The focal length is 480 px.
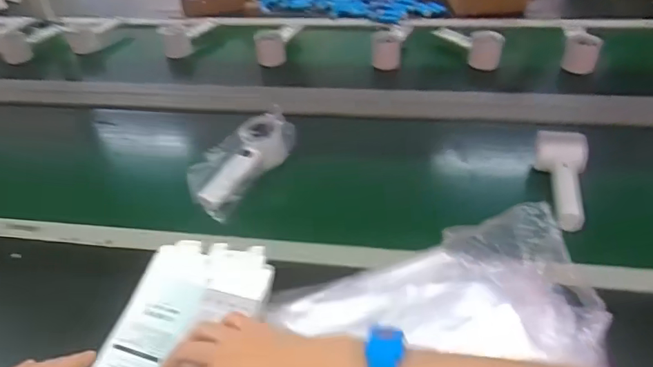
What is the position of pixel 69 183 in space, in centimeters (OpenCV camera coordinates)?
(-46.5, 0.1, 86.8)

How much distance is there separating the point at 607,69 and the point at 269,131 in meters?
1.245

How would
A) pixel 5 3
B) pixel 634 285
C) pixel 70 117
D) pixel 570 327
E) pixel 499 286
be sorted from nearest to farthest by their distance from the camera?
pixel 570 327
pixel 499 286
pixel 634 285
pixel 70 117
pixel 5 3

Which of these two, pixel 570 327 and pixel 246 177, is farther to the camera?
pixel 246 177

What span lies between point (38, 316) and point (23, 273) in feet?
0.236

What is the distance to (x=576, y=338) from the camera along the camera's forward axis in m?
0.424

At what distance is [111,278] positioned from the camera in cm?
81.4

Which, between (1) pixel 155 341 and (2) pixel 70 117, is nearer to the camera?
(1) pixel 155 341

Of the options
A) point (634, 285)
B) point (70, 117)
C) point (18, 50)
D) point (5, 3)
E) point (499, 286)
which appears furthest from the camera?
point (5, 3)

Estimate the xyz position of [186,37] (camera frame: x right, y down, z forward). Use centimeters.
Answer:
(-30.1, -31.5, 103.6)

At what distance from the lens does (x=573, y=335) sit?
0.426m

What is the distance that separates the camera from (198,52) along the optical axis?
105.4cm

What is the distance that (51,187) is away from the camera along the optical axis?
851 mm

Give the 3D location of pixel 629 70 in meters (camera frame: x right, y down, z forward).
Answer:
(0.874, -0.326, 1.379)

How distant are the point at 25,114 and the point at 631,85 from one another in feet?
5.036

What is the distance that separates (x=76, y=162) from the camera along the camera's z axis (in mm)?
883

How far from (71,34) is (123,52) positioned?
0.113m

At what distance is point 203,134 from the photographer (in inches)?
39.09

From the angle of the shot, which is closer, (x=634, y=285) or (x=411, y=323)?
(x=411, y=323)

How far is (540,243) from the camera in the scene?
0.545 meters

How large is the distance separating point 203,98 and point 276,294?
0.589 m

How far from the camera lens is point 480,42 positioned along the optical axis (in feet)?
2.983

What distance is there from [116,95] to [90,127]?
0.084 m
